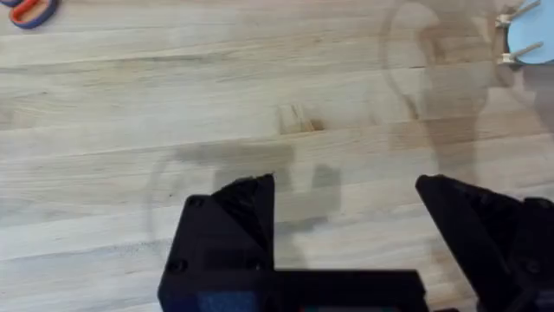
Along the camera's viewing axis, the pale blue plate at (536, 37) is 50.7 centimeters out.
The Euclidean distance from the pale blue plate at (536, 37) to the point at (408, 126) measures 24.3 centimeters.
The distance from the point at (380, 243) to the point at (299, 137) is 21.8 centimeters.
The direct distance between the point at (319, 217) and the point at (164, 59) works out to 34.5 centimeters.
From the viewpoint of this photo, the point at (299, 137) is 50.5 centimeters away.
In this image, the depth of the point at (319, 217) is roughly 50.4 centimeters.
